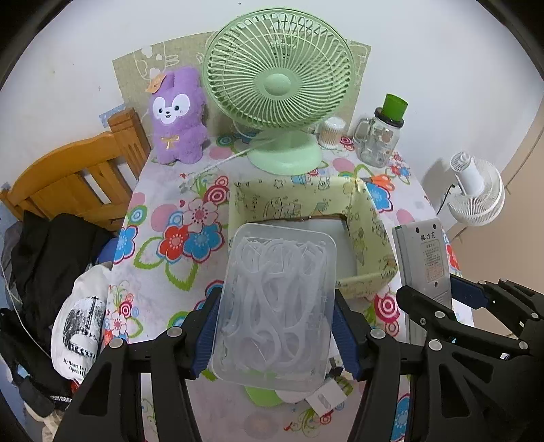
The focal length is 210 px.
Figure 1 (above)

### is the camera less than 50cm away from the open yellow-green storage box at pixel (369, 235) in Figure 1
yes

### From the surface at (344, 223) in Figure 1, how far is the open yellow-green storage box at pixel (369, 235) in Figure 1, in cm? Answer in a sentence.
It comes to 8.7cm.

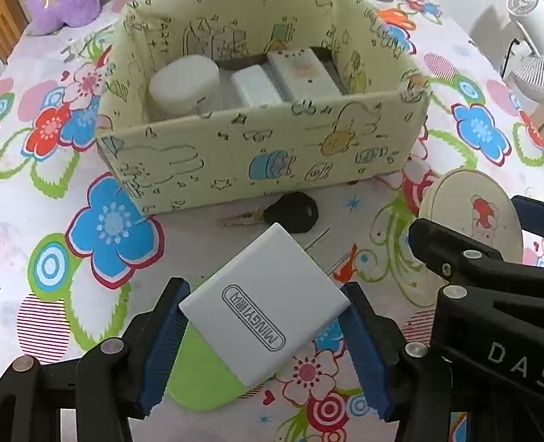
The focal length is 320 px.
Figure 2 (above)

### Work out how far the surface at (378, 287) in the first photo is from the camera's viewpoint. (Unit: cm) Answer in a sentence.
The camera is 23.8cm from the surface at (378, 287) in the first photo.

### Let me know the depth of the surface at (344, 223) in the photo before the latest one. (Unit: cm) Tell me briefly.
Looks like 35.4cm.

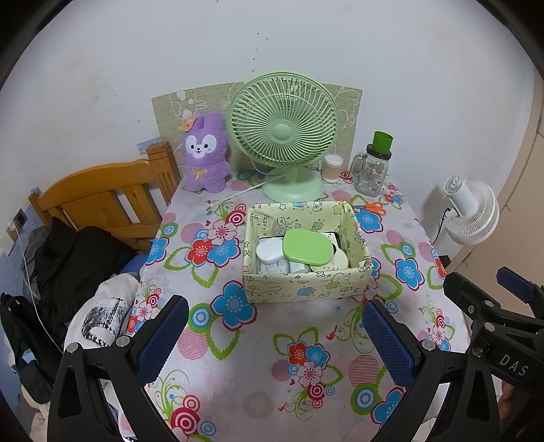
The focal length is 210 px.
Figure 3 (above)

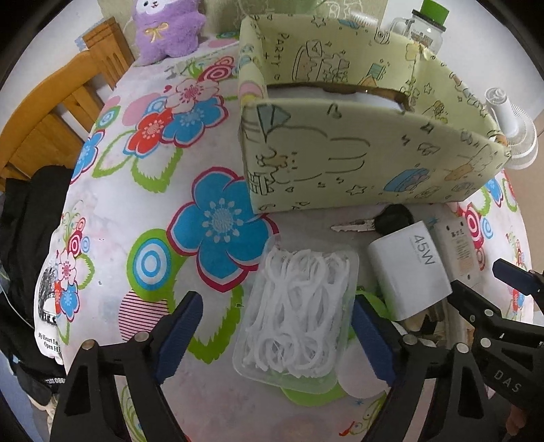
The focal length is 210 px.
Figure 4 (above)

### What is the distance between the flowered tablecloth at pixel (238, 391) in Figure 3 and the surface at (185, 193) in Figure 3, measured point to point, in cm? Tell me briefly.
roughly 52.4cm

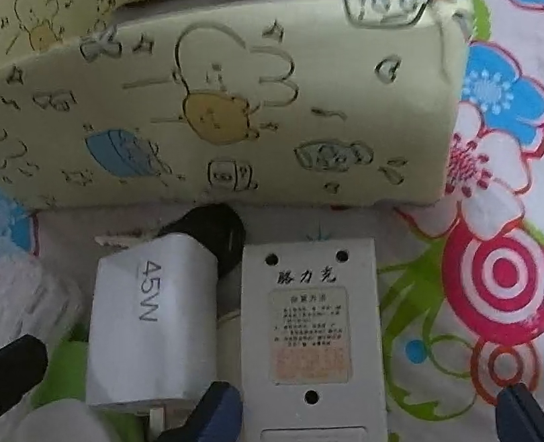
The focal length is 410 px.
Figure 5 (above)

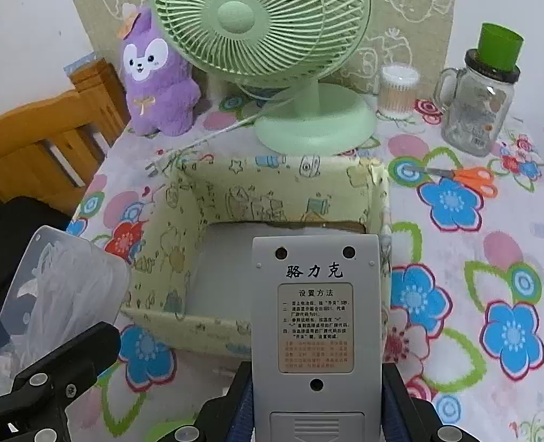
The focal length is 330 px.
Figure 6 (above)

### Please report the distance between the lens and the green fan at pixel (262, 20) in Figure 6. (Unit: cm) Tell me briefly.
Approximately 24.6cm.

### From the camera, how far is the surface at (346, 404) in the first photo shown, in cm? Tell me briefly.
21.1cm from the camera.

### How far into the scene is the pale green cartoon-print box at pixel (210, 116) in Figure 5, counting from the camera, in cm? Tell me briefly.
Somewhere near 11.2cm.

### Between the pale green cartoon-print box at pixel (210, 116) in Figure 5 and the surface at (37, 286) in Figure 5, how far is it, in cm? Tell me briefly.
Straight line: 10.8cm.

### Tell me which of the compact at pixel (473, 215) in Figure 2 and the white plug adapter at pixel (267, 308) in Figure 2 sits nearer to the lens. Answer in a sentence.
The nearer one is the white plug adapter.

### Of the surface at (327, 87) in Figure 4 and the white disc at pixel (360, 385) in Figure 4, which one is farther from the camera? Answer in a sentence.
The surface at (327, 87) in Figure 4 is more distant.

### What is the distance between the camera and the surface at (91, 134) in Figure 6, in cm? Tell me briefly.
Estimated at 65.6cm.

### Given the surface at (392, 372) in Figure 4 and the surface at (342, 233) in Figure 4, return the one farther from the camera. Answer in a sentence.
The surface at (342, 233) in Figure 4 is farther.

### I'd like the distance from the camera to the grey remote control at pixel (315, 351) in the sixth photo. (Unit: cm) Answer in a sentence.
It's roughly 9.7cm from the lens.

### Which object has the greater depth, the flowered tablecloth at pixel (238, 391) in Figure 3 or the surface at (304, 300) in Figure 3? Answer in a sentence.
The surface at (304, 300) in Figure 3 is the farther one.

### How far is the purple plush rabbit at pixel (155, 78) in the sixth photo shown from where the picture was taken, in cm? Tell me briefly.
Somewhere near 43.8cm.

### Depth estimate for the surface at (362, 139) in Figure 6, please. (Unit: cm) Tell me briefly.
42.3cm from the camera.

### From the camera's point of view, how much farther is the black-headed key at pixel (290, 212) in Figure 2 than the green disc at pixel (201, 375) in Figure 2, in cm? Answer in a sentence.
The black-headed key at pixel (290, 212) in Figure 2 is 4.8cm farther back.

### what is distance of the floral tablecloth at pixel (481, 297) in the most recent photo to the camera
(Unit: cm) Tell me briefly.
27.0cm.

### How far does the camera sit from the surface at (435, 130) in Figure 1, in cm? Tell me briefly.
Approximately 48.6cm.

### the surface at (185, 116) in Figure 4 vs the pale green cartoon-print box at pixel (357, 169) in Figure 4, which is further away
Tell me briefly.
Farther: the surface at (185, 116) in Figure 4

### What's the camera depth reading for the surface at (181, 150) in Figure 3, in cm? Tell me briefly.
56.0cm, roughly.

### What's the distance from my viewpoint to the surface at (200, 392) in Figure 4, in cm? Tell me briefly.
Somewhere near 11.5cm.

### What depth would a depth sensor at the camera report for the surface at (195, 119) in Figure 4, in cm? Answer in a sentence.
The depth is 17.8cm.

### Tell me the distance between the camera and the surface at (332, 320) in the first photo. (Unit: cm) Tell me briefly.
Depth: 9.8cm.

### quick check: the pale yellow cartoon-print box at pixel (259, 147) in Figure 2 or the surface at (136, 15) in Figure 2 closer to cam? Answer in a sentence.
The pale yellow cartoon-print box at pixel (259, 147) in Figure 2 is closer to the camera.

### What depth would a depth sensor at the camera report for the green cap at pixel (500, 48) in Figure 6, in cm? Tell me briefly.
Estimated at 26.8cm.

